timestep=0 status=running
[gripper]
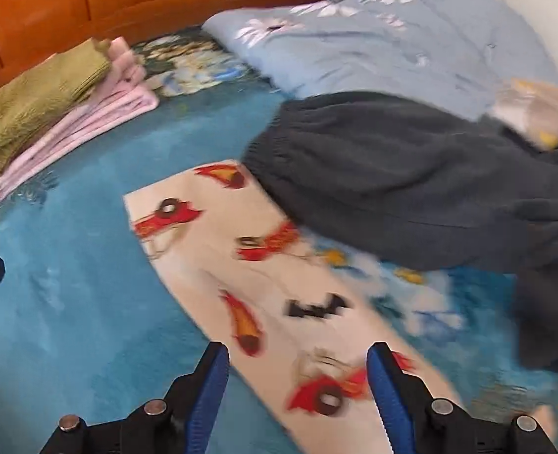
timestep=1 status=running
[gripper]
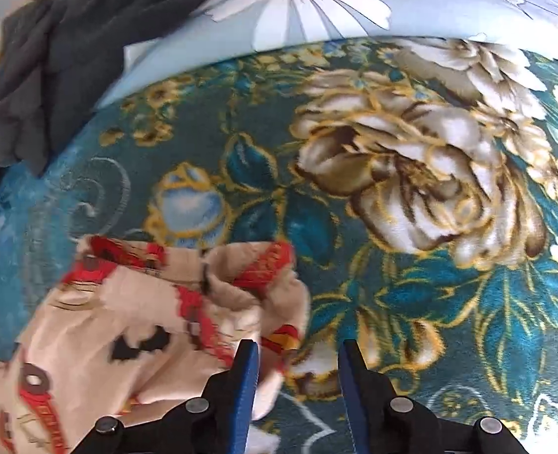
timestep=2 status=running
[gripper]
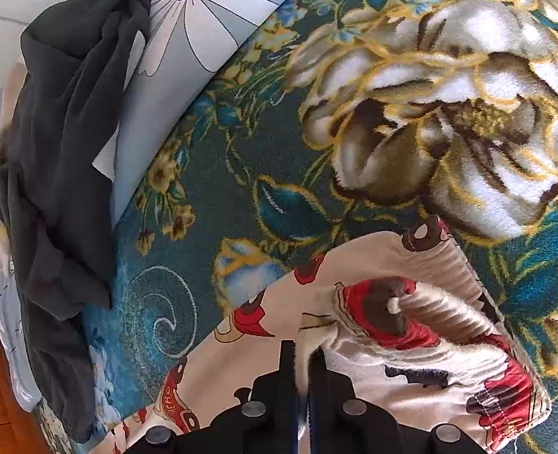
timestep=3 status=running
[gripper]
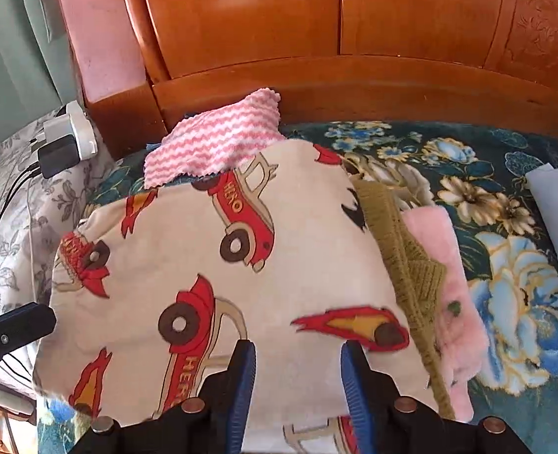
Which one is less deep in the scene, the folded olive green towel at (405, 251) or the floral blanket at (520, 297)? The folded olive green towel is in front.
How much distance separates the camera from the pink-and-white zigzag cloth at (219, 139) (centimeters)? About 42.2 cm from the camera.
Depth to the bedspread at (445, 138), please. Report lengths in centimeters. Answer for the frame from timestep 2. Depth: 14.3 cm.
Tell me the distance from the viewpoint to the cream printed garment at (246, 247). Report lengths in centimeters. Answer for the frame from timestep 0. About 27.8 cm from the camera.
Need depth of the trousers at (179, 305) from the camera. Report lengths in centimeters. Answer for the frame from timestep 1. About 17.6 cm from the camera.
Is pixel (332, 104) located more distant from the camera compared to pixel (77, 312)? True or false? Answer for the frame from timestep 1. True.
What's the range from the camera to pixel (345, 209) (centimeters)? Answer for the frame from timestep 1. Looks like 21.0 cm.
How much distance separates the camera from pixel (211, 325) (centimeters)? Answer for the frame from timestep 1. 16.9 cm from the camera.
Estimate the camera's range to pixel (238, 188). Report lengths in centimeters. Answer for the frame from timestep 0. About 31.2 cm.
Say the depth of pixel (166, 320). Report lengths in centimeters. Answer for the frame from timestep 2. Approximately 25.5 cm.
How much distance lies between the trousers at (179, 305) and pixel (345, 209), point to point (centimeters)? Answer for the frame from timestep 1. My estimate is 12.8 cm.
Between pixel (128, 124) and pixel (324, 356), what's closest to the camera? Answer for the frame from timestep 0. Pixel (324, 356) is the nearer one.
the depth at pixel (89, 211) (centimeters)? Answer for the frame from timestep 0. Around 30.6 cm.
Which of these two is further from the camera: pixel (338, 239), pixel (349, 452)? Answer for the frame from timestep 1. Pixel (338, 239).
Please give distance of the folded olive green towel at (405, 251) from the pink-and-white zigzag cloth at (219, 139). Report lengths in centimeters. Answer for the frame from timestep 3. 33.2 cm
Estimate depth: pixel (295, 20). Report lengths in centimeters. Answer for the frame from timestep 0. Its depth is about 57.9 cm.
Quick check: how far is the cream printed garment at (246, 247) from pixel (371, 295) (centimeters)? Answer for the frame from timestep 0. The distance is about 12.1 cm.
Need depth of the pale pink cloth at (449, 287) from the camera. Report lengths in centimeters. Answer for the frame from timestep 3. The pale pink cloth at (449, 287) sits about 16.8 cm away.
